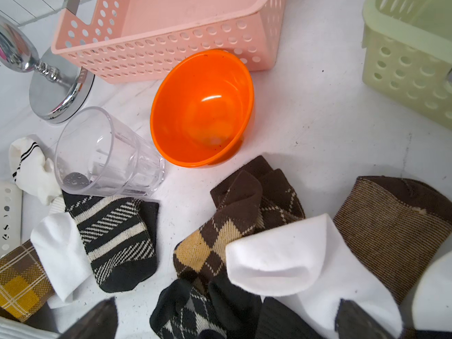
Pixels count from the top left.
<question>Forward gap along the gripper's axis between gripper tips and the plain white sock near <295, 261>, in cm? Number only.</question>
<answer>6.2</answer>
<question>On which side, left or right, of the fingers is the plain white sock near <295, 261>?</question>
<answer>right</answer>
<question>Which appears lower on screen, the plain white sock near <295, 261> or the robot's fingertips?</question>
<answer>the robot's fingertips</answer>
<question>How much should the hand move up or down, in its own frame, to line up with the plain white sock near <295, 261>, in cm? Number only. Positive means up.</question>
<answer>-3.4</answer>
